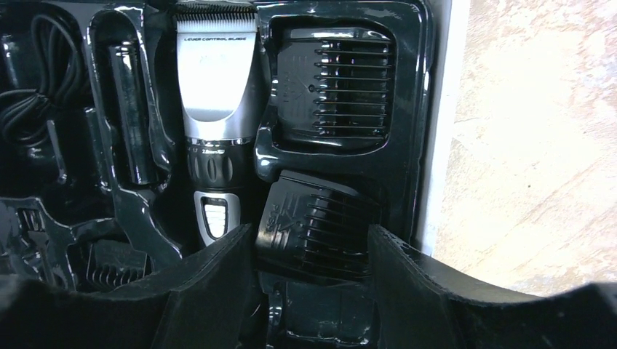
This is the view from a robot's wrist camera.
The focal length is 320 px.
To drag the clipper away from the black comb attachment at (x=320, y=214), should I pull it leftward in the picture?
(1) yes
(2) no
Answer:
1
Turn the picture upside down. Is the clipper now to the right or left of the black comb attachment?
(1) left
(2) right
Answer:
2
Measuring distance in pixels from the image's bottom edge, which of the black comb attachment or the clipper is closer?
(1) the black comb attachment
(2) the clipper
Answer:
1
